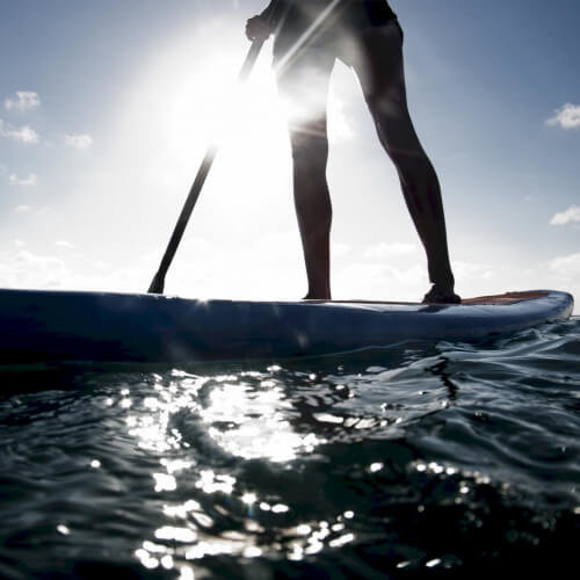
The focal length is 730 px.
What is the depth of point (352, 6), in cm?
221.9
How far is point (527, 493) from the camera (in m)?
1.13
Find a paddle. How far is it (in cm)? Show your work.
Position in the image: (196, 186)
Opposite edges: (152, 292), (261, 40)
Span in the image = √((261 − 152)² + (292 − 40)²) = 275 px
Actual span ≈ 88.0 cm
Distance from the camera = focal length × actual span ÷ span in the image = 730 × 88.0 ÷ 275 = 233.6 cm
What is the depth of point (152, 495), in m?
1.12
